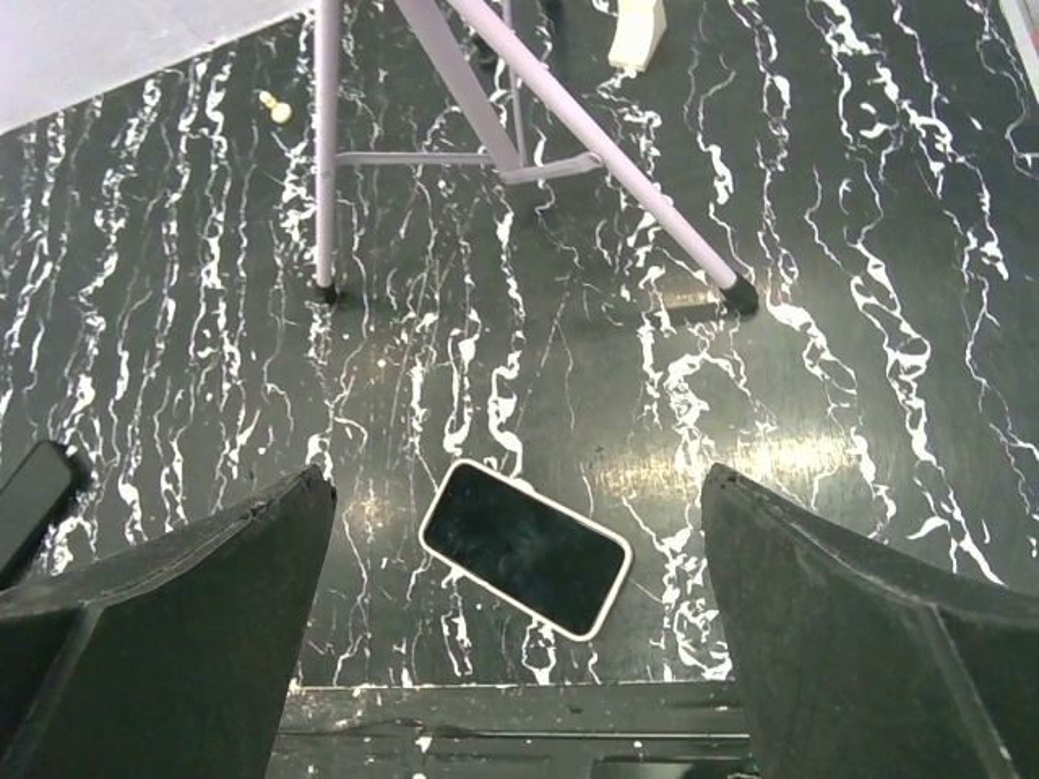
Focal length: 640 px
(1) Please check if the phone seen at x=536, y=552's width goes beyond 5 centimetres.
A. Yes B. No
Solution: A
(2) what depth is the phone seen at x=536, y=552 at
A. 73 centimetres B. 198 centimetres C. 121 centimetres D. 45 centimetres
Solution: D
(3) How long is the phone seen at x=536, y=552?
A. 15 centimetres B. 11 centimetres C. 7 centimetres
Solution: A
